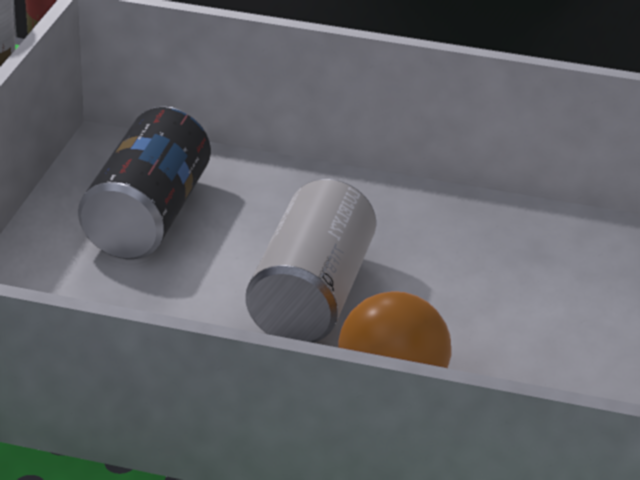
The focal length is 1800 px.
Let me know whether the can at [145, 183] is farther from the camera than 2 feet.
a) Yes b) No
a
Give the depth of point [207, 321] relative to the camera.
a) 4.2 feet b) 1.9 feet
a
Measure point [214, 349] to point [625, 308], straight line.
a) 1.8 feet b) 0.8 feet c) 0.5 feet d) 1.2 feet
d
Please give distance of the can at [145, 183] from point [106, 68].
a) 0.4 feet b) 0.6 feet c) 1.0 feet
b
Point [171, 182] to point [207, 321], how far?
0.4 feet.
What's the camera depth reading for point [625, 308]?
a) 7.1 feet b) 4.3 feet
b
